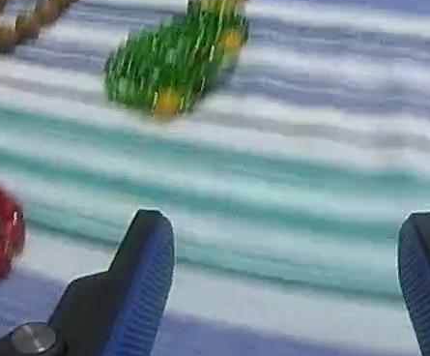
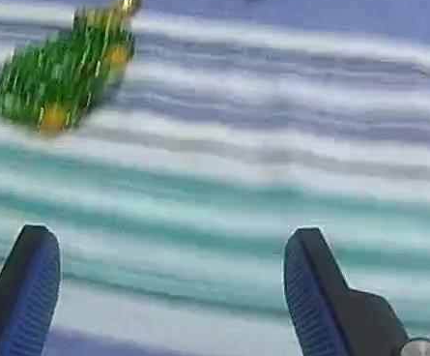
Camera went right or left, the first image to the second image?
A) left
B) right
B) right
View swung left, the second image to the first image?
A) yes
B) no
A) yes
